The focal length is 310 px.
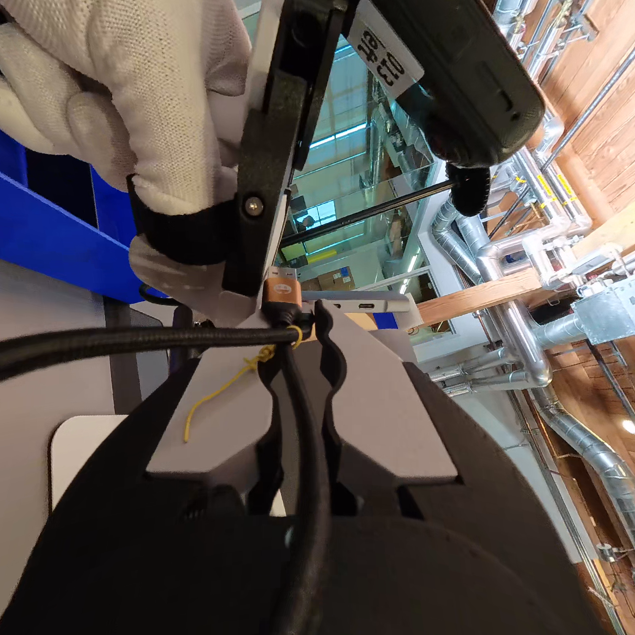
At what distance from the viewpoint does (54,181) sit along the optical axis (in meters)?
0.307

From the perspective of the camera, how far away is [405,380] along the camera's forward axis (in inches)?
3.45

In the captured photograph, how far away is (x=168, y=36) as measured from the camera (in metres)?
0.088

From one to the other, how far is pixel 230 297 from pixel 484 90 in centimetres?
11.7

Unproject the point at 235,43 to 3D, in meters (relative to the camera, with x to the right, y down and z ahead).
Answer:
(-0.030, -0.098, 0.114)

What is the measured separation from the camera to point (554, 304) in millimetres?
3051

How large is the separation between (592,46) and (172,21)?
377.4 cm

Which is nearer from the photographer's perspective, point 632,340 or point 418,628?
point 418,628

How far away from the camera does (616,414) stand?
3281mm

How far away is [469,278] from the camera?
397.3 centimetres

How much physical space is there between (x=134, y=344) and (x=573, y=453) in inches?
174.06

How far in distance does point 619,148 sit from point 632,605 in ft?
13.676

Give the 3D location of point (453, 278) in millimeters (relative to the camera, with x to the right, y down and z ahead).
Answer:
(1726, -483, 4059)

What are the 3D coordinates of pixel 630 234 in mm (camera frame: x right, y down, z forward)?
(1934, -504, 2037)

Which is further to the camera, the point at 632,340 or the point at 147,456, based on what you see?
the point at 632,340

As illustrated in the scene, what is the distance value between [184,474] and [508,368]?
3876 mm

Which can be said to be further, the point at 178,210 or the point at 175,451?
the point at 178,210

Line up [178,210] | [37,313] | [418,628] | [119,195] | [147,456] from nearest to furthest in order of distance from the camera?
[418,628] → [147,456] → [178,210] → [37,313] → [119,195]

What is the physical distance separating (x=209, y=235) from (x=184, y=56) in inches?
2.01

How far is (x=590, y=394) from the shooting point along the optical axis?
3463mm

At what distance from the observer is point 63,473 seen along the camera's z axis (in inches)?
9.81

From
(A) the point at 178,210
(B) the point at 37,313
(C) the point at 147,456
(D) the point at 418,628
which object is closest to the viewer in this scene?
(D) the point at 418,628

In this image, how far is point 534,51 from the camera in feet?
8.280
